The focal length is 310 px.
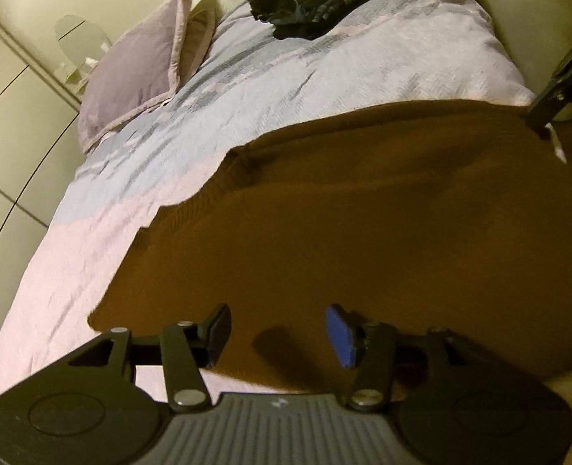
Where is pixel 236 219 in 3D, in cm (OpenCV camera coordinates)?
(-4.5, -1.2, 27.3)

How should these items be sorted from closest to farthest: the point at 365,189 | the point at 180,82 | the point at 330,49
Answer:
the point at 365,189 < the point at 330,49 < the point at 180,82

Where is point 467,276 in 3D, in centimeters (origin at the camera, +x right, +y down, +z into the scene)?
(9.8, 2.3, 14.3)

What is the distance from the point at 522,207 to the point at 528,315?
0.069m

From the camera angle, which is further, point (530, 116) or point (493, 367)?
point (530, 116)

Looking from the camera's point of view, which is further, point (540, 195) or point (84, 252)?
point (84, 252)

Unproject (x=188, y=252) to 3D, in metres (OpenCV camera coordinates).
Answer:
(-0.094, 0.019, 0.286)

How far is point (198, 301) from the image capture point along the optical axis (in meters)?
0.243

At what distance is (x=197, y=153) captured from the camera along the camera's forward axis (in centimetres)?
44.7

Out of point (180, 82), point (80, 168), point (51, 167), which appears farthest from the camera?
point (51, 167)

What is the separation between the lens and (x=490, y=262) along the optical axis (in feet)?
0.456

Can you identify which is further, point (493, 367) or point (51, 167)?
point (51, 167)

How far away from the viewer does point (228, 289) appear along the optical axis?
232 millimetres

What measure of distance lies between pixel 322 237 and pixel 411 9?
0.417 metres

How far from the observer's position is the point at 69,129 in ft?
5.777

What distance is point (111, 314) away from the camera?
32.0 cm

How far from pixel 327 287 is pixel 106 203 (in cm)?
60.5

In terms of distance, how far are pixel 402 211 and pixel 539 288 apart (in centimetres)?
10.3

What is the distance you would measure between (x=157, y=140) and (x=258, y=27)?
44.8cm

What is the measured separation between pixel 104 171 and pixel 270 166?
2.402 feet

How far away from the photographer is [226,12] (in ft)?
2.907

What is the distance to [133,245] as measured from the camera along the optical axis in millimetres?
392

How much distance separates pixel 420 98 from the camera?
0.822 feet
